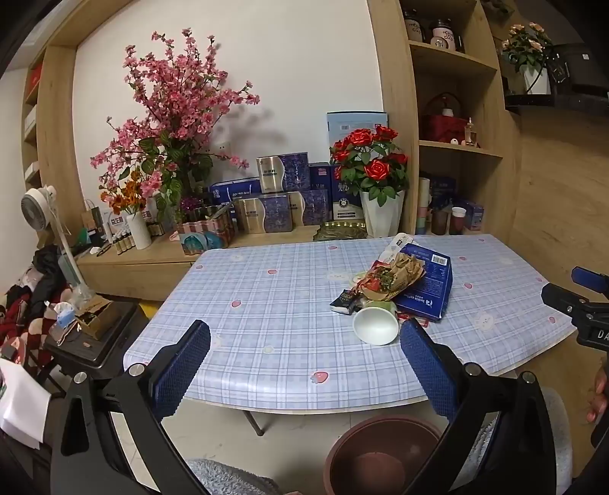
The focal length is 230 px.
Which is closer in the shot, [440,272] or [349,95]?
[440,272]

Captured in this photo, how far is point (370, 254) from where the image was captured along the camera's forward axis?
714 millimetres

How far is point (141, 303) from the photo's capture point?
1.077 m

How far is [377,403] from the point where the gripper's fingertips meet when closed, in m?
0.302

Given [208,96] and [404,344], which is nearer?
[404,344]

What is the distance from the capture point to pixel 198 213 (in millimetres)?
1009

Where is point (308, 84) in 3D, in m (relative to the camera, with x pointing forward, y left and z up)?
(0.884, -0.028, 0.782)

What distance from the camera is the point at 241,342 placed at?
440 mm

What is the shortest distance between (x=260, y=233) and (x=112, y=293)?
3.388ft

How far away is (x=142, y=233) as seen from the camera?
40.22 inches

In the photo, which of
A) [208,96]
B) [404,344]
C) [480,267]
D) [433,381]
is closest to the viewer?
[433,381]

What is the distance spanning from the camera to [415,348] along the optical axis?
9.3 cm

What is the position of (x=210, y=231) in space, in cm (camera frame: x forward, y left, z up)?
(86.1, 35.8, 8.3)

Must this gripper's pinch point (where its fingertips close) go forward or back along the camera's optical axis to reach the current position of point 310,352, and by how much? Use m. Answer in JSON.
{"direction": "forward", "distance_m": 0.276}

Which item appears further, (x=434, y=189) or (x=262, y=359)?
(x=434, y=189)

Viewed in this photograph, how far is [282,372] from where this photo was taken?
1.210 ft

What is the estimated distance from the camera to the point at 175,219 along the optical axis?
0.998 meters

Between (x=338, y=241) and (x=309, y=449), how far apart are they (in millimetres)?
737

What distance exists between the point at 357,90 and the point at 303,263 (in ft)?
2.775

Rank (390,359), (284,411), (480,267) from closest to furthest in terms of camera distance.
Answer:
(284,411)
(390,359)
(480,267)

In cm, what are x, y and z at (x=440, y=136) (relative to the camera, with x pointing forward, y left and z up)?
(79.1, -59.3, 50.2)

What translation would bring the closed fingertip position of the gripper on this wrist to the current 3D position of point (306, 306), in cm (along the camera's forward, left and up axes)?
(39.6, -1.0, -8.8)

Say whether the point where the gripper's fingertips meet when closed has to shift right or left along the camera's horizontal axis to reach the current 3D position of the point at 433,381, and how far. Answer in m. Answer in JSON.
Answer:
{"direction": "right", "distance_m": 0.052}

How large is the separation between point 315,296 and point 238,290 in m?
0.207

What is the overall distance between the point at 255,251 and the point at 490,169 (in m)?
1.024

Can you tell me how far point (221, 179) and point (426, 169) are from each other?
1.041 m

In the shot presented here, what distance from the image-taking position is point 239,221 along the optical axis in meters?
1.054
